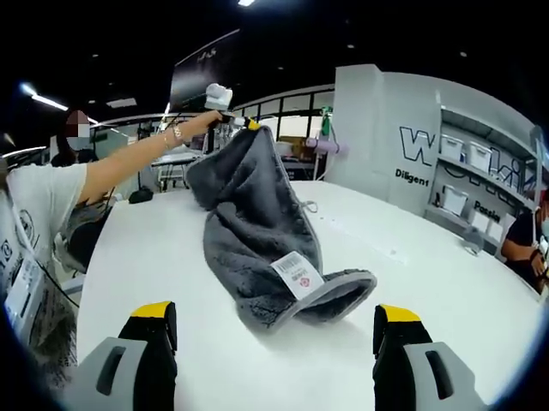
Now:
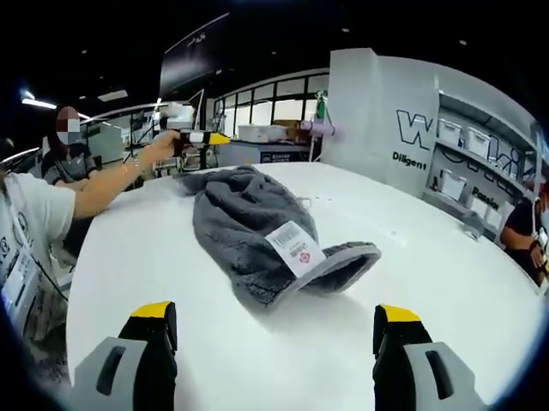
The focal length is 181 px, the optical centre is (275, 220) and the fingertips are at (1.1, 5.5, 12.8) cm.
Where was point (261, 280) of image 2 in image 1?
[264, 302]
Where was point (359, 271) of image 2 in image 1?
[357, 300]
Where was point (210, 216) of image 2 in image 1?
[218, 238]
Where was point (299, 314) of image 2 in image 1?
[300, 338]
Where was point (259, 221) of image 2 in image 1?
[265, 246]
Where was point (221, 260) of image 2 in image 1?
[227, 283]
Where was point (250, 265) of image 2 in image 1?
[253, 290]
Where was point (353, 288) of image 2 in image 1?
[351, 315]
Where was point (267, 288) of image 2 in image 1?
[270, 309]
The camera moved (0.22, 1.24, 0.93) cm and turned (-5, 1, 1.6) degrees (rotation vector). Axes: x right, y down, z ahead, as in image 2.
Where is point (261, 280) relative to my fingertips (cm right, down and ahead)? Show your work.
Same point in image 1: (264, 302)
Lens distortion: small
With the camera's turn undone = (264, 302) rotated by (5, -1, -1.6) degrees = (263, 284)
Shift in y = 284 - 280 = 4 px, too small to triangulate
Depth ≈ 18.4 cm
Right of the camera ≈ -1.5 cm
Down from the camera ≈ 6.3 cm
From the fingertips = (right, down, depth) - fingertips = (-1.5, 6.3, 18.4) - (1.1, 5.5, 12.8) = (-2.6, 0.8, 5.6) cm
Between the fingers? no
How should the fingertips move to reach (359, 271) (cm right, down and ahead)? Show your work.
Same point in image 1: (357, 300)
Lens distortion: too large to triangulate
Depth ≈ 16.4 cm
Right of the camera ≈ 8.5 cm
Down from the camera ≈ 5.2 cm
From the fingertips = (right, down, depth) - fingertips = (8.5, 5.2, 16.4) - (1.1, 5.5, 12.8) = (7.4, -0.3, 3.6) cm
Between the fingers? no
